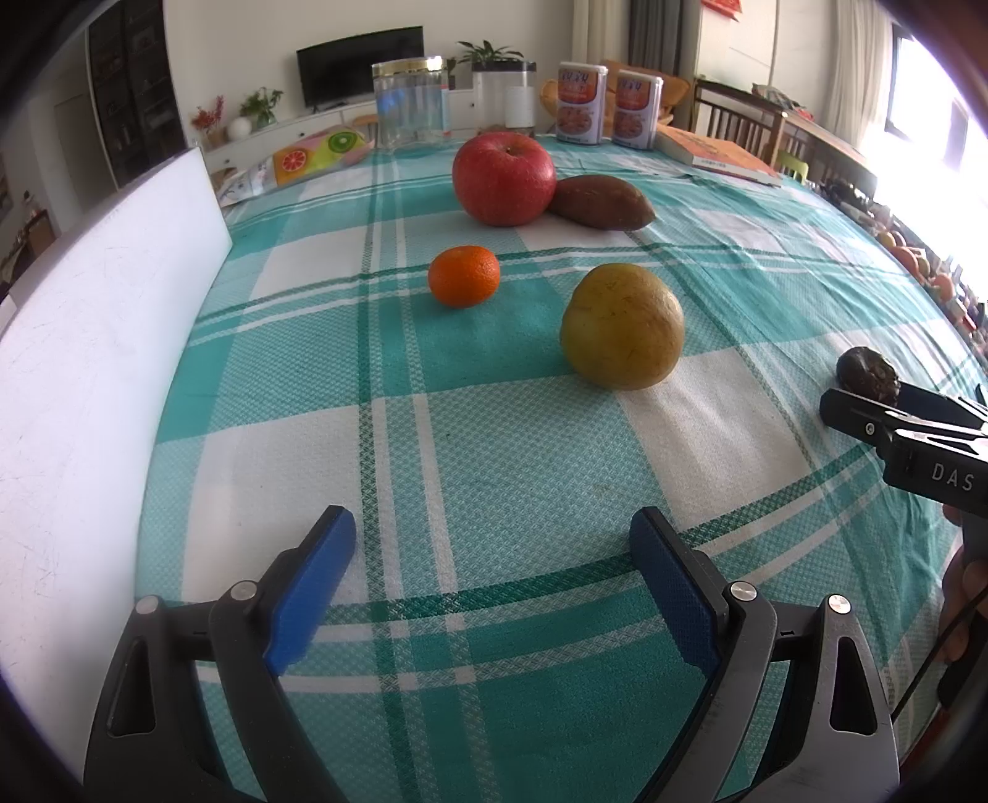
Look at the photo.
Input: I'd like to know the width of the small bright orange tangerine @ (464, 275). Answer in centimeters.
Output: Something like 3 cm.
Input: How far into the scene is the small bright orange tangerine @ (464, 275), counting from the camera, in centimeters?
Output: Its depth is about 16 cm.
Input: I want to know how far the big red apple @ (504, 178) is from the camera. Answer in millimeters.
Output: I'd say 195 mm.
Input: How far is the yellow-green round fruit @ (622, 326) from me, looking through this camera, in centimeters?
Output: Depth: 12 cm.
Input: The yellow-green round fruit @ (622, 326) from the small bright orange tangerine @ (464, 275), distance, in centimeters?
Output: Approximately 8 cm.
